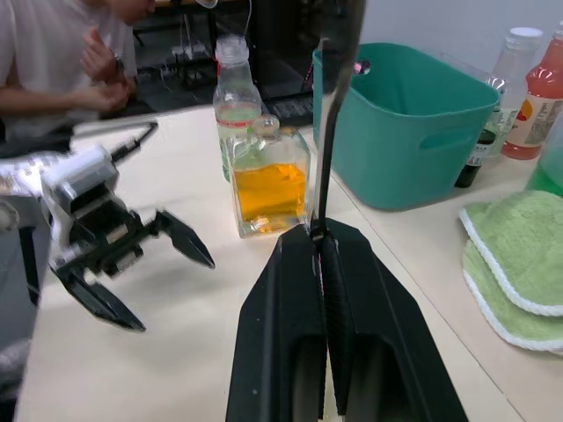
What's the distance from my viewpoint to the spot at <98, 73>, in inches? About 36.1 inches.
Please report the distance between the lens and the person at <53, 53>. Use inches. About 35.5 inches.
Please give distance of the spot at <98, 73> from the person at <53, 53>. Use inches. About 4.8 inches.
